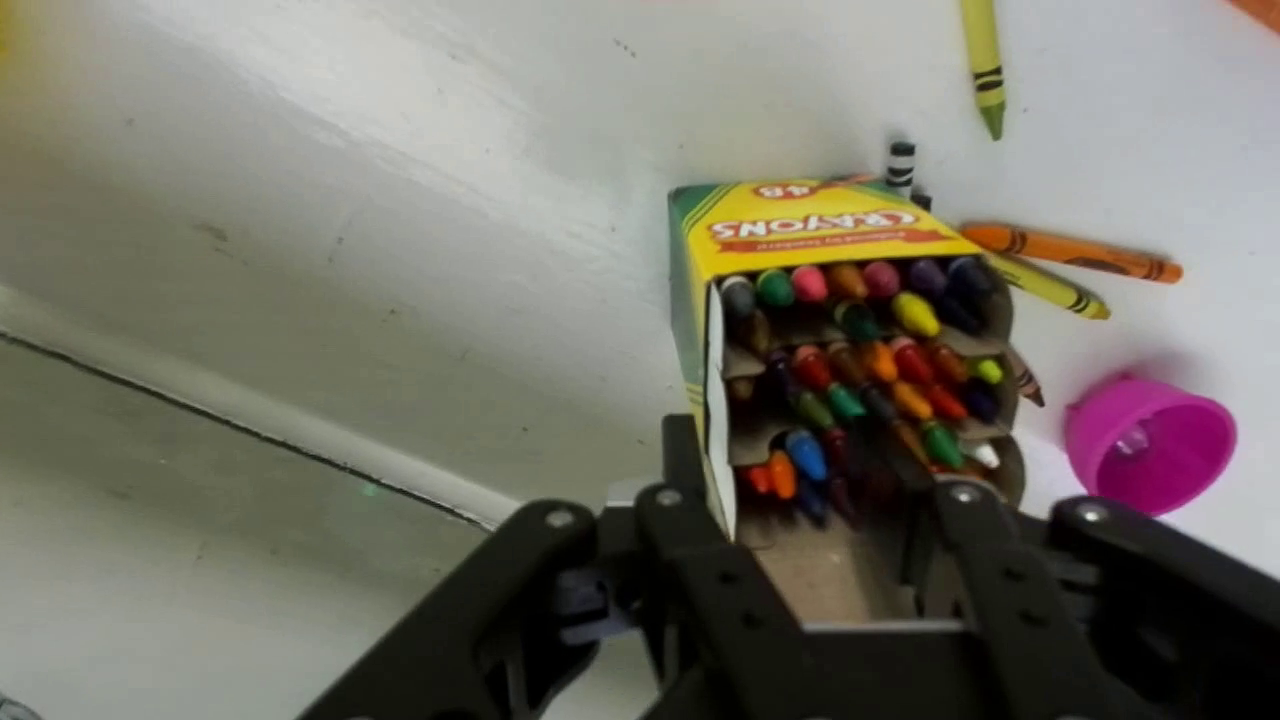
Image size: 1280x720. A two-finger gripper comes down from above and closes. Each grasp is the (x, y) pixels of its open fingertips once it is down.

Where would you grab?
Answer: [[1108, 495], [1172, 353]]

